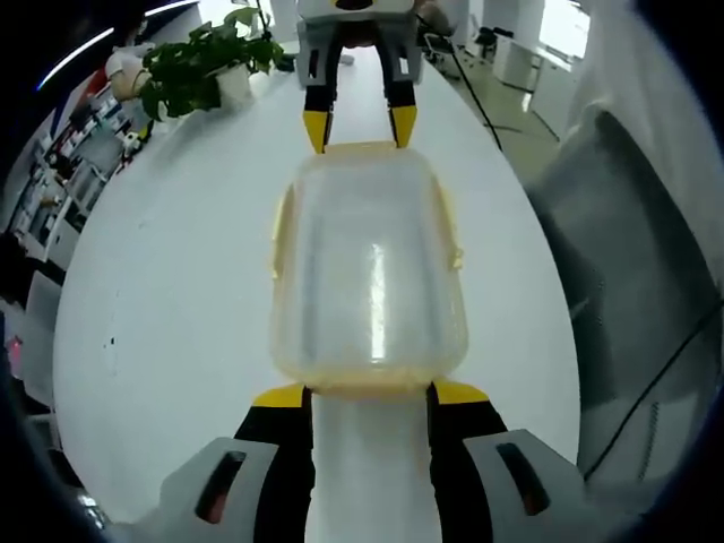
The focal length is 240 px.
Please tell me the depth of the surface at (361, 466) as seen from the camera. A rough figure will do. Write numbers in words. six inches
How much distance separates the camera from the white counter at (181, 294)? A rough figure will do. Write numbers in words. eight inches
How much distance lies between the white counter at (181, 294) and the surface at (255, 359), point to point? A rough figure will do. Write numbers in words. five inches
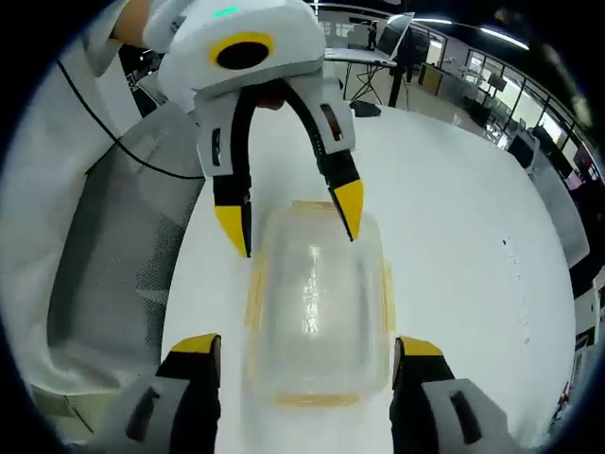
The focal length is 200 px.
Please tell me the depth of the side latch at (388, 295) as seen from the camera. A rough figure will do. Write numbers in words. eight inches
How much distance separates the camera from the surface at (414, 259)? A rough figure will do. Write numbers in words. nine inches
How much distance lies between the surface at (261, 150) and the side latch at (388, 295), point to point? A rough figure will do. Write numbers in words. thirteen inches
